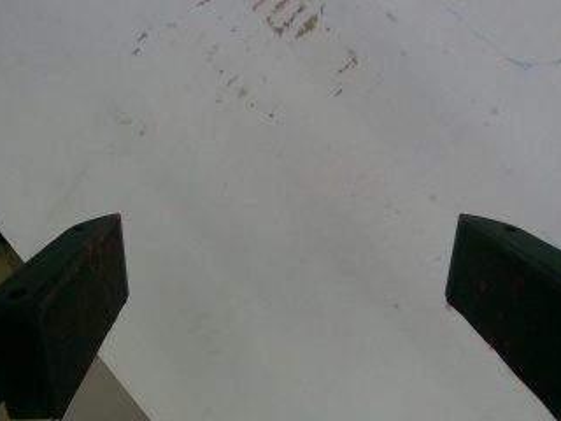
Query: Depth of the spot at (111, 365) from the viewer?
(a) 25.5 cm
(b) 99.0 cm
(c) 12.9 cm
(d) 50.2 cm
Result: (a) 25.5 cm
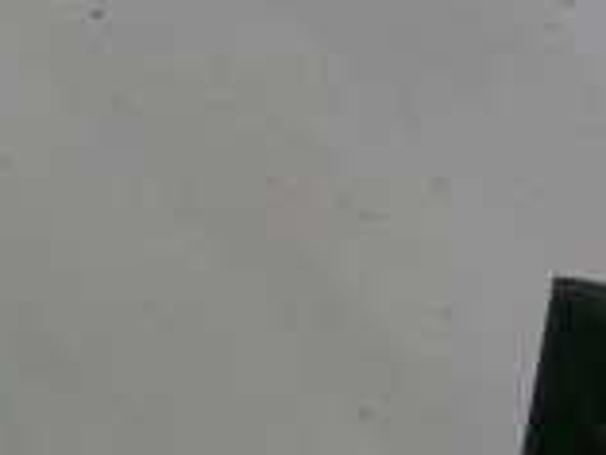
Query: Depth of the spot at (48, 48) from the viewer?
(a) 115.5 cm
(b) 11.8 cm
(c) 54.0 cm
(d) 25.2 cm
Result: (d) 25.2 cm
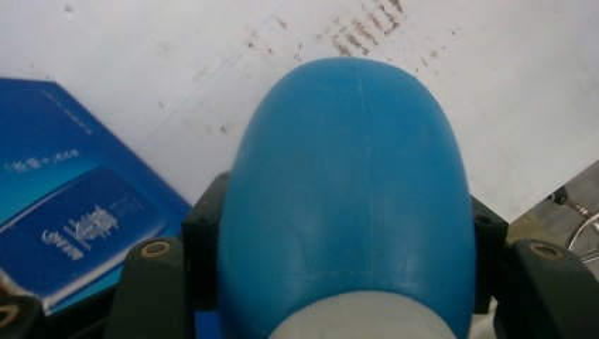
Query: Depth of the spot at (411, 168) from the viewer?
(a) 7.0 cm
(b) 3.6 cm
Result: (a) 7.0 cm
